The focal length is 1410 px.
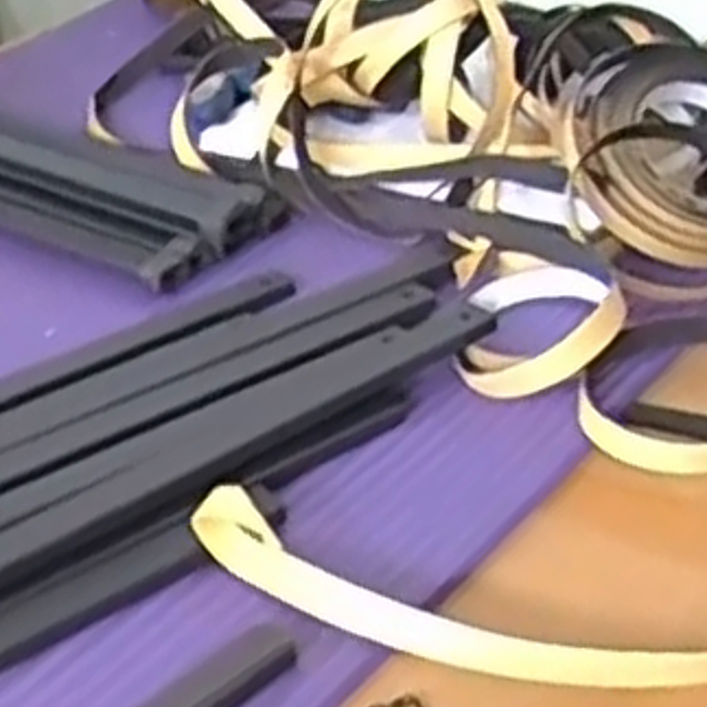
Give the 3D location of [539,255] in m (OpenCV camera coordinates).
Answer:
(0.095, -0.050, 0.717)

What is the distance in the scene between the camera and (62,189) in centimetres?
85.2

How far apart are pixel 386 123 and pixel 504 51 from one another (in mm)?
137

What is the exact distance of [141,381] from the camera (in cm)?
65.5

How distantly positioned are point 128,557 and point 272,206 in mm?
316

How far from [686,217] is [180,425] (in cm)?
29.3

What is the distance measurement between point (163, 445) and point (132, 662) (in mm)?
121

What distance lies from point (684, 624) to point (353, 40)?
0.450 metres

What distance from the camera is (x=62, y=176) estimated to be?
864 mm

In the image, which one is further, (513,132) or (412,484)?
(513,132)

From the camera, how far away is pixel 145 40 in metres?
1.075

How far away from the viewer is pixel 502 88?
0.795 metres

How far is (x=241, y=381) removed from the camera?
65.8 centimetres

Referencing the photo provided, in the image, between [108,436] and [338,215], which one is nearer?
[108,436]

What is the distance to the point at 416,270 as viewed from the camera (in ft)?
2.418

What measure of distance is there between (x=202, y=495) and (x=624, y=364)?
0.220 metres

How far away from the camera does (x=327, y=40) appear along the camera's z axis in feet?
2.705

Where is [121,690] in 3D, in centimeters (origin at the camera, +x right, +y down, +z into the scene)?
(-7.8, 11.3, 48.0)

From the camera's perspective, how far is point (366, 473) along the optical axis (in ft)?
1.958

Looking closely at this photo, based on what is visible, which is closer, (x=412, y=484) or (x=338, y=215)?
(x=412, y=484)

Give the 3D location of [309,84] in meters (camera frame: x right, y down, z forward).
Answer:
(-0.026, -0.162, 0.844)
